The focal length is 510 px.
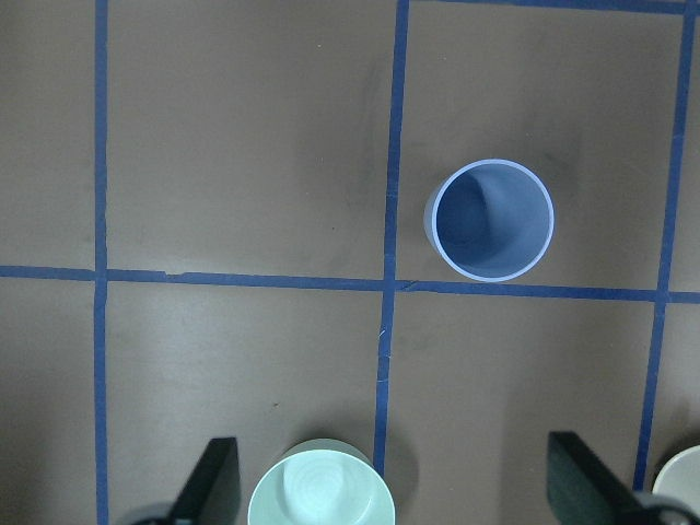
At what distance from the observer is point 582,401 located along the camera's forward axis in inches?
17.45

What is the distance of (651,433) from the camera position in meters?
0.447

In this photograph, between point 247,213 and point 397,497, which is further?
point 397,497

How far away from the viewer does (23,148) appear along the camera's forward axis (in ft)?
1.360

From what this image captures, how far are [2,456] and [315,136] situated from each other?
39.1cm

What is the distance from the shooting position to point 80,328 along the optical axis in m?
0.432

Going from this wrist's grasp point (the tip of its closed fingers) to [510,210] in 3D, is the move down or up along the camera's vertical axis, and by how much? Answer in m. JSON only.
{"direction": "up", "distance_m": 0.097}

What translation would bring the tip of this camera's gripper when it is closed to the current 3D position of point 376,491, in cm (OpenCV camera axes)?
(0.9, 13.6, 26.9)

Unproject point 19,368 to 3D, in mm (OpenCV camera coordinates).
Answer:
(-286, 91, 435)

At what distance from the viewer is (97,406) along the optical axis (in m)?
0.440

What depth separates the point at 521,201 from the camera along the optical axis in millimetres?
358

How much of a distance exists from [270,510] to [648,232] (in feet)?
1.291

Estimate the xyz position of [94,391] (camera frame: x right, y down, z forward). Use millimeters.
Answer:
(-222, 111, 438)

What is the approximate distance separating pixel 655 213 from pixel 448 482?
0.291 metres

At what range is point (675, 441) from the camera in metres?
0.448

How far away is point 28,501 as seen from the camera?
17.67 inches

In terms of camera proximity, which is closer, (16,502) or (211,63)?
(211,63)

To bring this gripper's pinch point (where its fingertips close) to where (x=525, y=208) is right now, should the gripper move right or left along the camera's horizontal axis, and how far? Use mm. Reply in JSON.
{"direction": "right", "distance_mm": 109}

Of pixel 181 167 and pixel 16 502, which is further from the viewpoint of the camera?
pixel 16 502

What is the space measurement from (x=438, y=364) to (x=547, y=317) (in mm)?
101

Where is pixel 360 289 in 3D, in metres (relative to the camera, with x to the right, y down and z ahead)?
(0.007, 0.023, 0.430)

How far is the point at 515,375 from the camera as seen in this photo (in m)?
0.440

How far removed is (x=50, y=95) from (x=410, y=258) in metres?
0.322

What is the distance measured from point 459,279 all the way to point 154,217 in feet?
0.853

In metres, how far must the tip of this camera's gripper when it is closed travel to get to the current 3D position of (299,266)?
0.278
